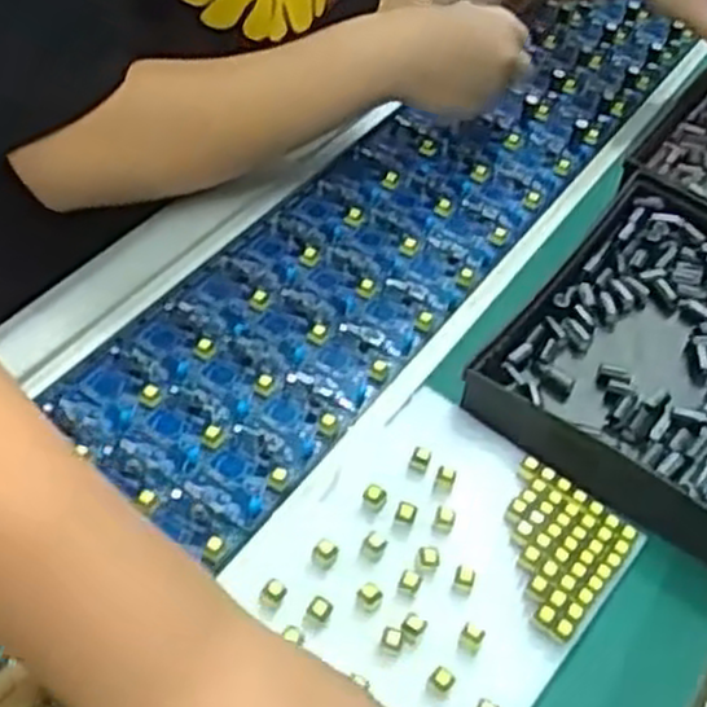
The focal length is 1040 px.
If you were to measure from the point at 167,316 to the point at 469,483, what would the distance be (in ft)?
0.666

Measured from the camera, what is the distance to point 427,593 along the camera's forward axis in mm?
470

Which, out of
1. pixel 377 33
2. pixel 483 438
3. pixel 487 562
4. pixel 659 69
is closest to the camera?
pixel 487 562

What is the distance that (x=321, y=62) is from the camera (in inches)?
24.32

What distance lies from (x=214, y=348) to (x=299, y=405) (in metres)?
0.061

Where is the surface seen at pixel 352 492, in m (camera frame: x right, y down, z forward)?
(0.000, 0.066, 0.501)

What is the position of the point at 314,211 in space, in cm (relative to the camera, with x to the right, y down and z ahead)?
(-2.5, -9.1, 66.6)

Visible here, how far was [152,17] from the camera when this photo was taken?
687 millimetres

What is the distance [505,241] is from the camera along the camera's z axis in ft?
2.187

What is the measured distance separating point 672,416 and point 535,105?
0.292m

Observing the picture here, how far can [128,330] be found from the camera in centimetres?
59.1

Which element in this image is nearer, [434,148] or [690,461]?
[690,461]

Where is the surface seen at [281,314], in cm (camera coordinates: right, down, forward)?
(-4.2, -2.3, 60.9)

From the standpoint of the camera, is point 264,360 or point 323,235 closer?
point 264,360

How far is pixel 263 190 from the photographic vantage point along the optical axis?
0.660 m

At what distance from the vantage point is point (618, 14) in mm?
837

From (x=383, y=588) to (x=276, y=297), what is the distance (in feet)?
0.687

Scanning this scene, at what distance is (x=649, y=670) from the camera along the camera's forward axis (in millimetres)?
470

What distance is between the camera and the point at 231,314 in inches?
23.81

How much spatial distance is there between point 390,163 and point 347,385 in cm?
20.1

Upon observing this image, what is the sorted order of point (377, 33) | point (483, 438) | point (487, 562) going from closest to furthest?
point (487, 562)
point (483, 438)
point (377, 33)

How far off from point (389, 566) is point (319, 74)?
0.303 metres
